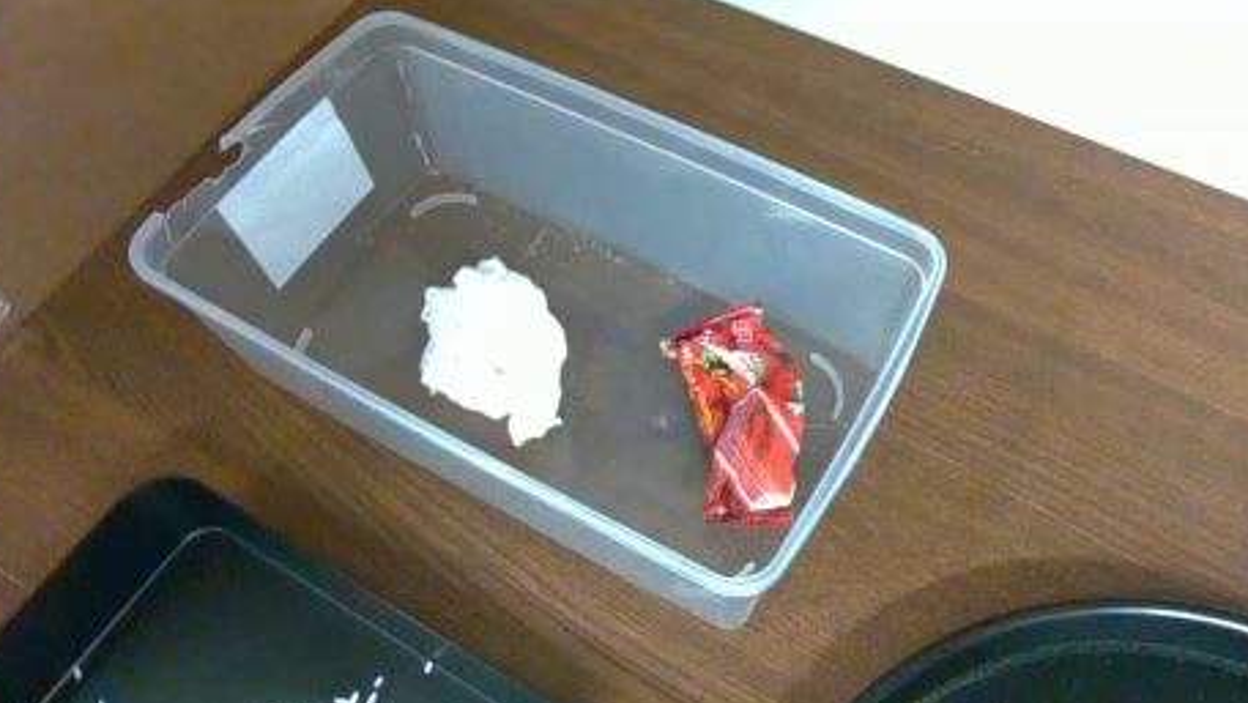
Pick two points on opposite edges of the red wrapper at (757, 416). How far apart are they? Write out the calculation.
True size ≈ 5.2 cm
Opposite edges: (701, 431), (802, 405)
Size in the image = √((802 − 701)² + (431 − 405)²) = 104 px
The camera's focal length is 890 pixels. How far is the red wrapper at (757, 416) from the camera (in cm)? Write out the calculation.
Distance = focal length × true size ÷ size in the image = 890 × 5.2 ÷ 104 = 44.5 cm
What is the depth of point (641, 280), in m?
0.486
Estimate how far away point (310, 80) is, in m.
0.418
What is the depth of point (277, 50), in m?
0.555
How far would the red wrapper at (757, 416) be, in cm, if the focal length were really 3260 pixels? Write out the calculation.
Distance = focal length × true size ÷ size in the image = 3260 × 5.2 ÷ 104 = 163.0 cm
